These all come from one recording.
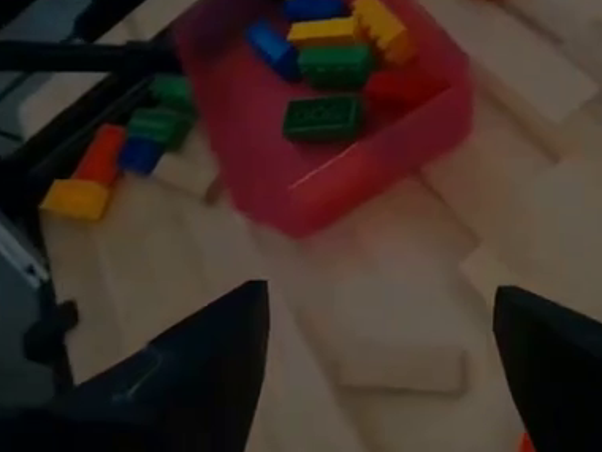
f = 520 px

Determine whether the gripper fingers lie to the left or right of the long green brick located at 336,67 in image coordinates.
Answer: Right.
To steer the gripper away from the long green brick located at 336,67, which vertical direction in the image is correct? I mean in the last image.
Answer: Down.
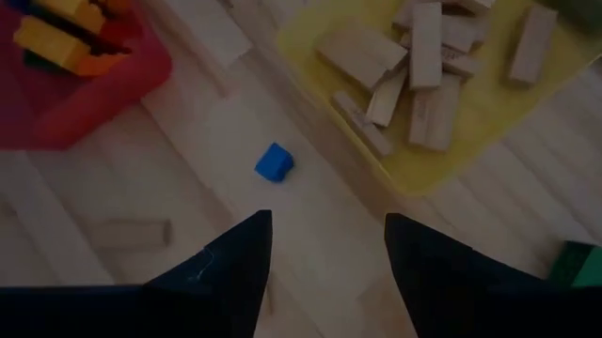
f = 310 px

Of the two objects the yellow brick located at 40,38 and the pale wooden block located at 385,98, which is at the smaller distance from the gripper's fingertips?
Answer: The pale wooden block.
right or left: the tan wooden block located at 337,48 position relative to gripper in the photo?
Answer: Right.
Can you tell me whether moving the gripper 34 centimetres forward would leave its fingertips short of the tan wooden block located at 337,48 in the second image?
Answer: No.
